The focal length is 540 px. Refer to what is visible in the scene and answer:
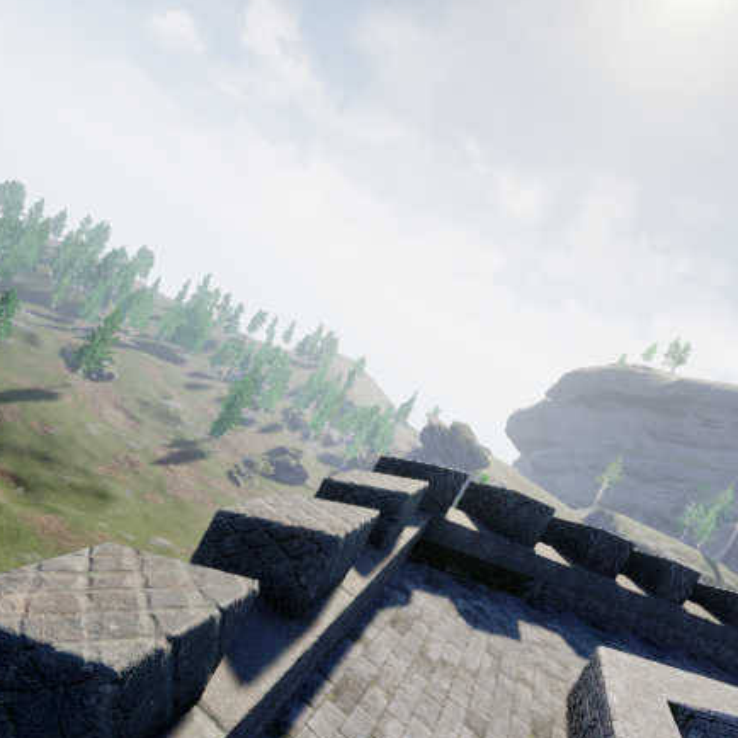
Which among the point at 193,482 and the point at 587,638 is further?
the point at 193,482

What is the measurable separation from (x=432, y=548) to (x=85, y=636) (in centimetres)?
936

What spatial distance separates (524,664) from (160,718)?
8006 mm

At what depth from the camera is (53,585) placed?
3.14 metres

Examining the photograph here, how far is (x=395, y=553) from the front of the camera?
8071 mm

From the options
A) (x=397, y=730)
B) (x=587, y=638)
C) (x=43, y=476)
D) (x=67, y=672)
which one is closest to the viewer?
(x=67, y=672)

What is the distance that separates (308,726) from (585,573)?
9.62 metres

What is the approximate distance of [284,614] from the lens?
17.0ft

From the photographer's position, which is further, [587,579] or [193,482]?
[193,482]

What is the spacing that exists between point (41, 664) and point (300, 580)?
2856 millimetres

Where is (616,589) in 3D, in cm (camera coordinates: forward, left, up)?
(1385, -597, -534)

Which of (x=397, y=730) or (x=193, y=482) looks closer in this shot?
(x=397, y=730)

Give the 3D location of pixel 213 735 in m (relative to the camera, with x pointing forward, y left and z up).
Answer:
(3.55, 1.00, -2.33)

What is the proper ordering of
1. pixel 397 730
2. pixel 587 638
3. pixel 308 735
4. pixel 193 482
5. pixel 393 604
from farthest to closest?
pixel 193 482, pixel 587 638, pixel 393 604, pixel 397 730, pixel 308 735

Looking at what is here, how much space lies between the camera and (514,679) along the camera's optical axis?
887cm

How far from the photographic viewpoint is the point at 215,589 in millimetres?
3411

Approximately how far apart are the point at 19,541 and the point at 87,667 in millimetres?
54209

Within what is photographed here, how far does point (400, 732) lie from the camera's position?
6.28 metres

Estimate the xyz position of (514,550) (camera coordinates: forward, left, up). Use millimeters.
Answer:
(12174, -3109, -3909)

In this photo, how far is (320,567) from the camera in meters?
5.11

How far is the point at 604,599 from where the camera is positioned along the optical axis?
1379cm

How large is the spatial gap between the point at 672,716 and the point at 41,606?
28.1 feet

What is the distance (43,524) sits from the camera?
49750mm
